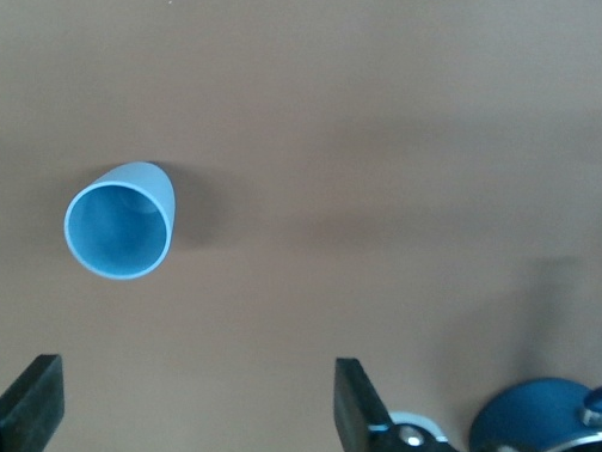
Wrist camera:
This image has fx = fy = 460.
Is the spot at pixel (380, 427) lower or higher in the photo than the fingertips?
lower
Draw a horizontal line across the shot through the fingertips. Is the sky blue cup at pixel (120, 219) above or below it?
above
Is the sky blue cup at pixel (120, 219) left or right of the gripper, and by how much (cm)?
left 9.1 centimetres
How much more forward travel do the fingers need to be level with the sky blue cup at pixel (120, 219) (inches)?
10.4 inches
